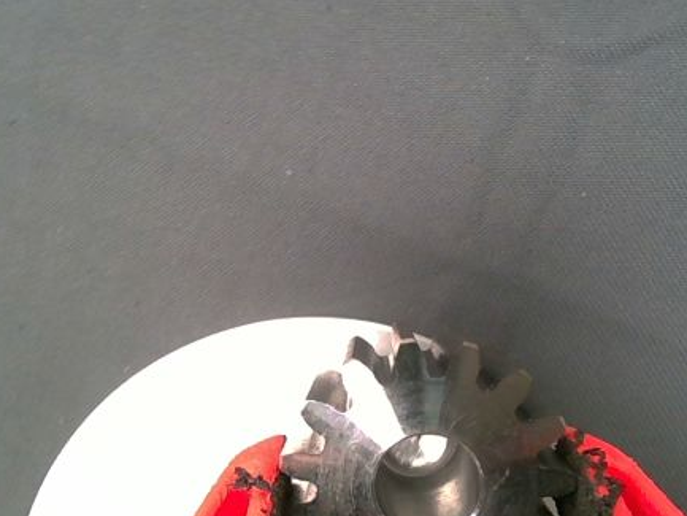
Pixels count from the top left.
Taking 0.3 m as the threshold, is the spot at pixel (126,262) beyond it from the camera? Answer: Nope
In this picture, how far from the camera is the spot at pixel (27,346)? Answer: 14.3 cm
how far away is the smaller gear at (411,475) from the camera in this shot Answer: 8.1 cm
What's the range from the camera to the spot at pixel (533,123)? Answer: 14.3 cm
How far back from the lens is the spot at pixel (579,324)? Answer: 14.0 cm
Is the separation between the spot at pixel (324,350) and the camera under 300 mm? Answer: Yep
